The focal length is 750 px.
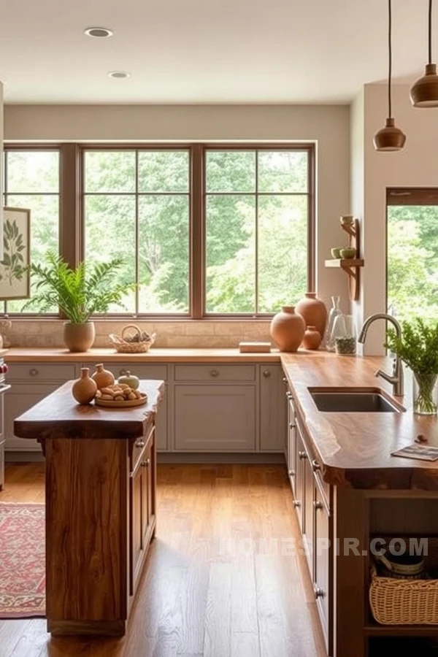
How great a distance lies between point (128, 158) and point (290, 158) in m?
1.35

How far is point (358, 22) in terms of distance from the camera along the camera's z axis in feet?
13.5

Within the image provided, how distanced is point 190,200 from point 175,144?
0.48m

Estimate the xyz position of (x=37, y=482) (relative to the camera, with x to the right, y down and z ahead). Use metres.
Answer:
(-1.26, 1.07, 5.23)

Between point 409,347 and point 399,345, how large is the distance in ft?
0.13

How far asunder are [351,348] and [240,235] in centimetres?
140

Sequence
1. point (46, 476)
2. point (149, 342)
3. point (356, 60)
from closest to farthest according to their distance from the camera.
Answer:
point (46, 476) → point (356, 60) → point (149, 342)

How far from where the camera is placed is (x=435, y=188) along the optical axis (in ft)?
18.2

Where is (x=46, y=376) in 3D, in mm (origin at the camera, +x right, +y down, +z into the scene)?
(-1298, 359, 5668)

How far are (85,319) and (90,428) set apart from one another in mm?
3094

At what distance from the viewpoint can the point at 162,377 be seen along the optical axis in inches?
221

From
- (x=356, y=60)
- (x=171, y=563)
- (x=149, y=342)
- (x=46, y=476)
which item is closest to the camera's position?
(x=46, y=476)

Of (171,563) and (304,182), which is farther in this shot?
(304,182)

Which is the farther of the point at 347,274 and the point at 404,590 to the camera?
the point at 347,274

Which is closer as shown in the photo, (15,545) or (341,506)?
(341,506)

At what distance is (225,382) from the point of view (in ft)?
18.5

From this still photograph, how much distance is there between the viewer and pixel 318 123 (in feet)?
19.9

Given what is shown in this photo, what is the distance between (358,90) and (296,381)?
8.39 ft

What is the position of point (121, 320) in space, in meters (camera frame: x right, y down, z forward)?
(-0.81, -0.07, 6.25)

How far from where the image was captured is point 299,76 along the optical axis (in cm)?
521

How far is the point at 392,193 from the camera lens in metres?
5.59

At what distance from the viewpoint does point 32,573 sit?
3586 millimetres

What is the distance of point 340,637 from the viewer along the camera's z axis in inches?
92.7
